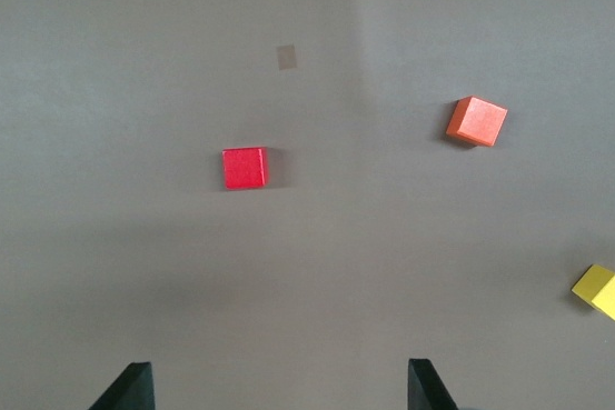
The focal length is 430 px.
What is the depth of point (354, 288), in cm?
61.3
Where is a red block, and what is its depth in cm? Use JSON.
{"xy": [244, 162], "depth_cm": 54.0}
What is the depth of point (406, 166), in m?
0.587
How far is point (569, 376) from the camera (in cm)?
63.5
